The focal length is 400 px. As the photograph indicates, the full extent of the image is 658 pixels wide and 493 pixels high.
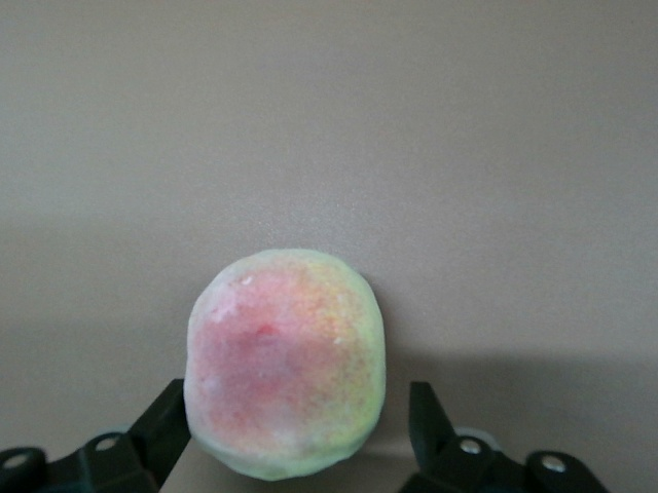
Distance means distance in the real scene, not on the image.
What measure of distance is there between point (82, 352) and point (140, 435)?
10.7 centimetres

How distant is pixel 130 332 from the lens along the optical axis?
19.4 cm

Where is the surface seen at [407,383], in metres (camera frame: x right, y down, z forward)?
(0.032, 0.058, 0.169)

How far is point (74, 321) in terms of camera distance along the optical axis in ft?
0.66

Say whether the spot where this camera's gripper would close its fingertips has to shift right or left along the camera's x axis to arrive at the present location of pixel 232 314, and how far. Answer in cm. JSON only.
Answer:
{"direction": "left", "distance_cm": 1.8}

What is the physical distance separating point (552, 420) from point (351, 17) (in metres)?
0.21

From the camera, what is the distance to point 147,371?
0.19 meters

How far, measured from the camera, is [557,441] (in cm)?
15.6

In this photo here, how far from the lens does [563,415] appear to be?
0.16 m

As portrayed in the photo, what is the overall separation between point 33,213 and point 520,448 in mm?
264

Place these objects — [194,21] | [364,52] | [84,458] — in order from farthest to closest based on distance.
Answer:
[194,21], [364,52], [84,458]

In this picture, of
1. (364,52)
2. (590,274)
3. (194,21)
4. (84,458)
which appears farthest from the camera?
(194,21)

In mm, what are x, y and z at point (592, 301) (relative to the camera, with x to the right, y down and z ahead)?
(107, 22, 162)

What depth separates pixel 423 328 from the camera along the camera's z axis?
171mm

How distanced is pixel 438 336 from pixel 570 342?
52 millimetres

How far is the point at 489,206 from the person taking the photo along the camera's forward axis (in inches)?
6.88

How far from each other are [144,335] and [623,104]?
0.24 metres

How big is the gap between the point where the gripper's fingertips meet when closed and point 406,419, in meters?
0.04

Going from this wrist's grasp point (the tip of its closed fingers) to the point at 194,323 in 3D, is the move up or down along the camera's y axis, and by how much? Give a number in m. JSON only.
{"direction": "up", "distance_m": 0.036}

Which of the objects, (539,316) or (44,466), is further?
(539,316)

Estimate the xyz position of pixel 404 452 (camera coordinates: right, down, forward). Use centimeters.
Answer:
(3.0, 8.5, 16.5)

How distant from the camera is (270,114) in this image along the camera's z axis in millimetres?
200

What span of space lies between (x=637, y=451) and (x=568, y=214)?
9.5cm

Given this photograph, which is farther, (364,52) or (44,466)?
(364,52)

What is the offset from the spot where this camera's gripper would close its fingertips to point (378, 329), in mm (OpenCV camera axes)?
(26, -33, -33)

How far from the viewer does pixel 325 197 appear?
18.8cm

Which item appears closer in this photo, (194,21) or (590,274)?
(590,274)
